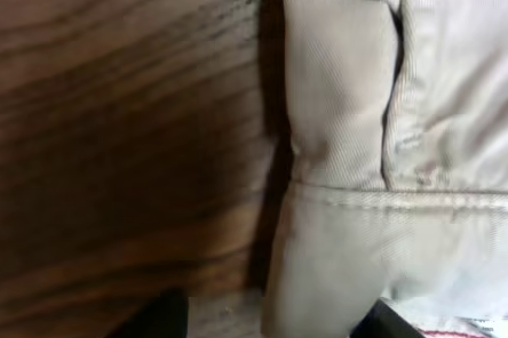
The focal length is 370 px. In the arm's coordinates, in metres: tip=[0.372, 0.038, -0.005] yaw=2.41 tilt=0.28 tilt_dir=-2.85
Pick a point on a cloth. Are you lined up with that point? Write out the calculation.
Cloth: at (459, 206)
Where the gripper would land: (268, 305)
Offset right in the image ≈ 0.048 m
Offset up in the image ≈ 0.026 m
Image right, in the arm's axes = (cos(yaw), sin(yaw)) = (cos(2.41), sin(2.41)) = (-0.744, 0.668)
Image up, in the arm's axes = (-sin(yaw), cos(yaw)) = (-0.668, -0.744)
Move = offset right × image right + offset up × image up = 0.048 × (-0.744, 0.668) + 0.026 × (-0.668, -0.744) = (-0.053, 0.013) m
Goal = tip + move = (0.372, 0.038) + (-0.053, 0.013) = (0.319, 0.051) m
Distance to move = √((-0.053)² + 0.013²) = 0.055 m
Lined up (within 0.02 m)? 0.055 ≥ 0.02, so no
